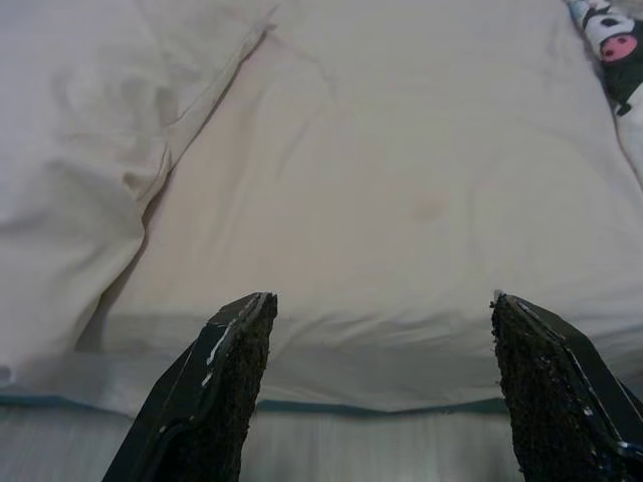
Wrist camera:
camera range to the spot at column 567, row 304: 40.4 centimeters
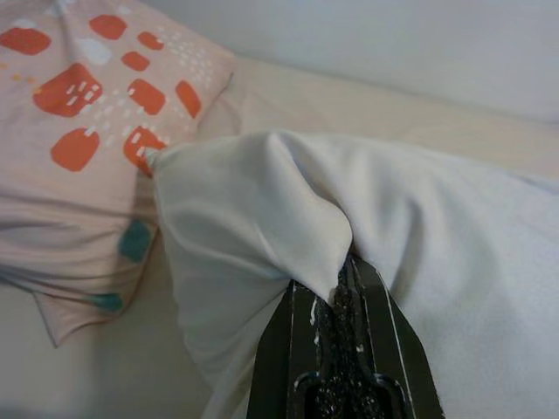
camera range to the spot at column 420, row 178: 12.1 centimeters
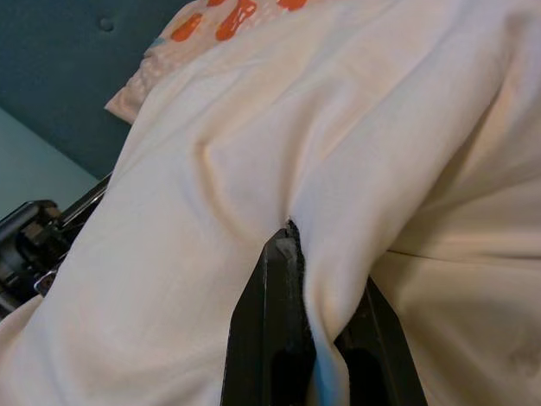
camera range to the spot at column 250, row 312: 7.0 centimeters
